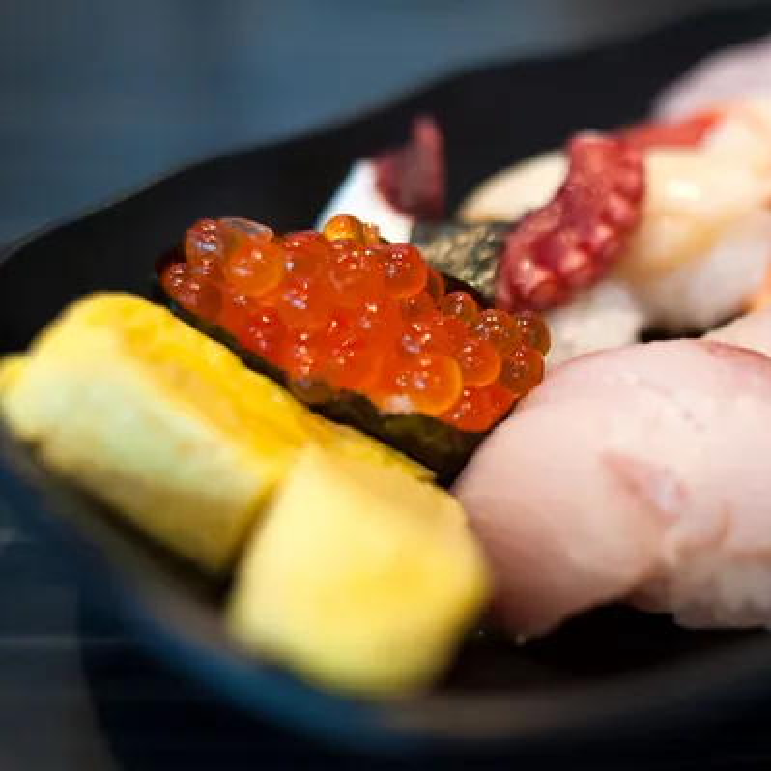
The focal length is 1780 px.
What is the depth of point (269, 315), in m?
0.240
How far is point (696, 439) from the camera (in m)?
0.228
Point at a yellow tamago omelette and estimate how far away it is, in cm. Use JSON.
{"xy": [358, 578], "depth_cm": 19.5}
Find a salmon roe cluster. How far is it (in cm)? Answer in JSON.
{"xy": [358, 319], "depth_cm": 23.7}
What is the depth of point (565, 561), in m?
0.223
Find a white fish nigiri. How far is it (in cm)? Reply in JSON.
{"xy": [688, 491], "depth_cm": 22.4}
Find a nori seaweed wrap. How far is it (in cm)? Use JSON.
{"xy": [445, 352], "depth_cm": 23.9}
